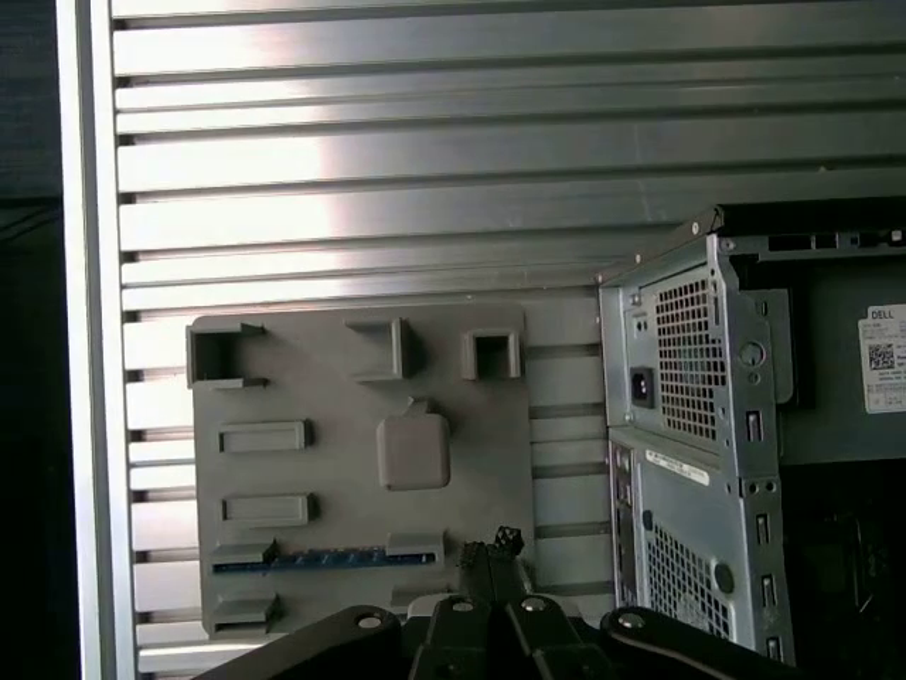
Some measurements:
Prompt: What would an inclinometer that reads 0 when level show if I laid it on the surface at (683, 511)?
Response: 90°

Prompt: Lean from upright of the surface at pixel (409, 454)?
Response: 88°

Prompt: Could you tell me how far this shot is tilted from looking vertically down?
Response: 3°

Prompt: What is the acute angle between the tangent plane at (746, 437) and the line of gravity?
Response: 87°

